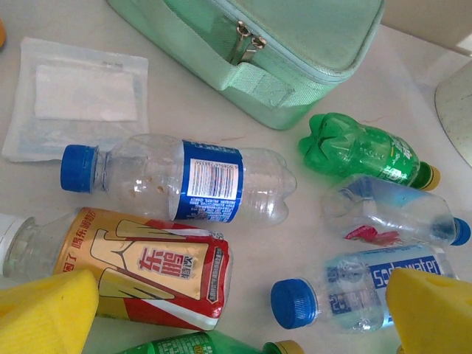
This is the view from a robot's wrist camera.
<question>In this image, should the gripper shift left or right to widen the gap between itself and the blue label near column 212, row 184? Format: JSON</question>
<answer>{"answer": "right"}</answer>
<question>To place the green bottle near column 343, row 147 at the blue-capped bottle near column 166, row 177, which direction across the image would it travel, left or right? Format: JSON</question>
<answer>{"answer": "left"}</answer>
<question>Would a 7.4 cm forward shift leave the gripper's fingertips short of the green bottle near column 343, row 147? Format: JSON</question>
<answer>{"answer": true}</answer>
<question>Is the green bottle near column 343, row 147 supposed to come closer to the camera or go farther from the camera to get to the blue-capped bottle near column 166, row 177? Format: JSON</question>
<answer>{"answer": "closer"}</answer>
